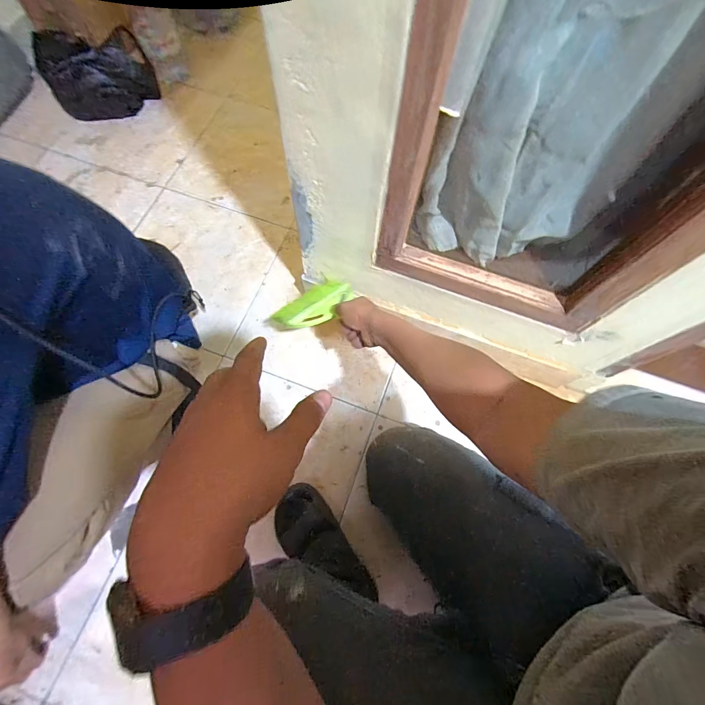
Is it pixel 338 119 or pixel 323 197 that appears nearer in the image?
pixel 338 119

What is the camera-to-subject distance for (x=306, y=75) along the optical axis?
41.2cm

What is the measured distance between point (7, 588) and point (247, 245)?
83.4 centimetres

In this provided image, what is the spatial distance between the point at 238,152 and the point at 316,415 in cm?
114.8

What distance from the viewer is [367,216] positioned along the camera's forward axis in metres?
0.607

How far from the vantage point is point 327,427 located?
2.691 ft

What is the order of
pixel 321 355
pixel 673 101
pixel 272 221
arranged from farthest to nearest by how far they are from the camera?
pixel 272 221 > pixel 321 355 > pixel 673 101

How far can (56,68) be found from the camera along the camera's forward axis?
1.072m

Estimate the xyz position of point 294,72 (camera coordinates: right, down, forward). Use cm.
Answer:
(-6.8, -32.5, 41.5)

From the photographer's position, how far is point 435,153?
47.9cm

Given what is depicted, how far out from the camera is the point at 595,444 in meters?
0.240

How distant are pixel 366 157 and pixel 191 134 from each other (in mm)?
964

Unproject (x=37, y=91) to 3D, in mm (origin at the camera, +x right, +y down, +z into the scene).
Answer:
(-1061, -881, 1208)

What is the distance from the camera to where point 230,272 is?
96.7 cm

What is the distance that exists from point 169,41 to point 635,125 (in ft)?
4.452

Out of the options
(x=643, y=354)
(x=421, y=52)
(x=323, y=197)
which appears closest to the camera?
(x=421, y=52)

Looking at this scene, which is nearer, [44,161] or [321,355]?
[321,355]

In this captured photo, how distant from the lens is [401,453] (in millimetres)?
640

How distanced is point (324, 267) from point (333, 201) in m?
0.203

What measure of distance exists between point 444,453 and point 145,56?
152.5cm

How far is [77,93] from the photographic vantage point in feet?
3.651

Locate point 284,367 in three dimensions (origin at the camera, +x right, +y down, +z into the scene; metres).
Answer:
(-0.168, 0.036, 0.889)
